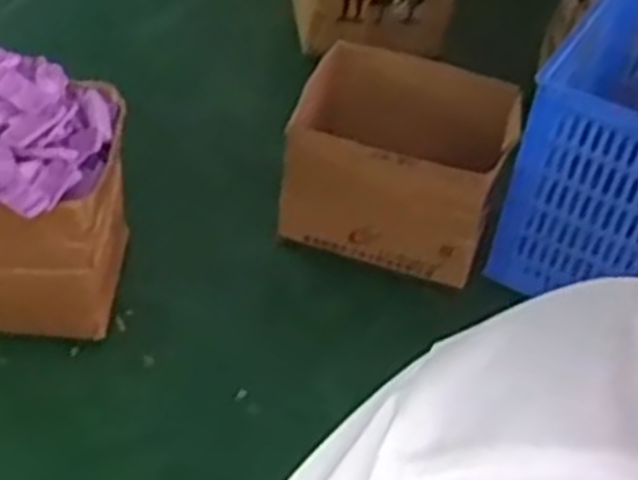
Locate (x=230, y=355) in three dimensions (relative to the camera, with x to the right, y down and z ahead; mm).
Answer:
(-130, 171, 1476)

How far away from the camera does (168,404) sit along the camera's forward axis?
4.586ft

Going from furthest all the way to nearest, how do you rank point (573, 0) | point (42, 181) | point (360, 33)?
point (360, 33)
point (573, 0)
point (42, 181)

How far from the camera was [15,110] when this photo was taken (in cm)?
130.5

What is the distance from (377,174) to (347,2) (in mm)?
491

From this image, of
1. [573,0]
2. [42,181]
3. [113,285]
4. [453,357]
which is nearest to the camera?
[453,357]

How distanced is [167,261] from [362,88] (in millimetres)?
398

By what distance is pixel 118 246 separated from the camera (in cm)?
147.1

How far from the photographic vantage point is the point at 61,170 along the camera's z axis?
1.31 metres

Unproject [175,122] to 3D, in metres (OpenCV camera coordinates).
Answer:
(-0.252, -0.206, 1.752)

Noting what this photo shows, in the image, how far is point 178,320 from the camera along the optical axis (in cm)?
149.8

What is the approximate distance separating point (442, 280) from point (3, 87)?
2.242 ft

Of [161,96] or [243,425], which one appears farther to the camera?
[161,96]

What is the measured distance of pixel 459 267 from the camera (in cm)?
148.4

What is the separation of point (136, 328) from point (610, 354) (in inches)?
51.05

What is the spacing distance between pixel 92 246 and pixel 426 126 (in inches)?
21.08

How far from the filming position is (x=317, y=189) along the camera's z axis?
4.859ft

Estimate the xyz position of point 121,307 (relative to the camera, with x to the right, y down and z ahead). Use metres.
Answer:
(-0.293, 0.099, 1.476)

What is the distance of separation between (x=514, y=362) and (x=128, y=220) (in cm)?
135.1

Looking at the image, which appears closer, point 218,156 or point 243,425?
point 243,425

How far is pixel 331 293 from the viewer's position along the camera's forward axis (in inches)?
60.25

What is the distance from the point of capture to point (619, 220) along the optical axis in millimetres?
1387
